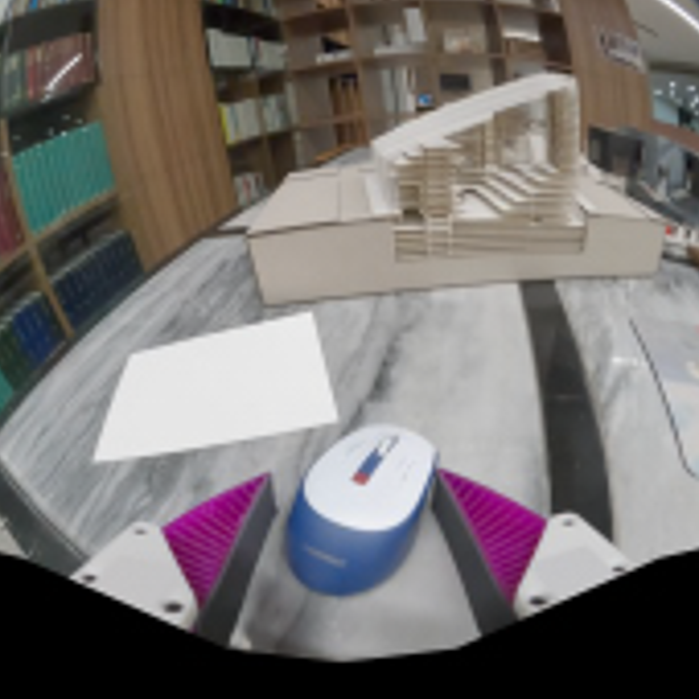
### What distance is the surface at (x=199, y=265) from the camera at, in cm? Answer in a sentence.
Looking through the camera, the surface at (x=199, y=265) is about 52.9 cm away.

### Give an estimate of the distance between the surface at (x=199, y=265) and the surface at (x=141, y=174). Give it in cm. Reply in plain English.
Straight-line distance, the surface at (x=199, y=265) to the surface at (x=141, y=174): 106.9 cm.

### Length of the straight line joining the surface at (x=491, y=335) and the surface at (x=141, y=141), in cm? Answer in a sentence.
The 3D distance between the surface at (x=491, y=335) and the surface at (x=141, y=141) comes to 154.0 cm.

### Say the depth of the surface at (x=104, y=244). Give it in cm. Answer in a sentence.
Looking through the camera, the surface at (x=104, y=244) is about 105.5 cm away.

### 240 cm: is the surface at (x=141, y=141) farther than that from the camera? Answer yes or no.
No.

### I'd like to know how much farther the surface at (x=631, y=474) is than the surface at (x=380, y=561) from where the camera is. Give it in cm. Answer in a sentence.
How much farther the surface at (x=631, y=474) is than the surface at (x=380, y=561) from the camera: 3.6 cm.

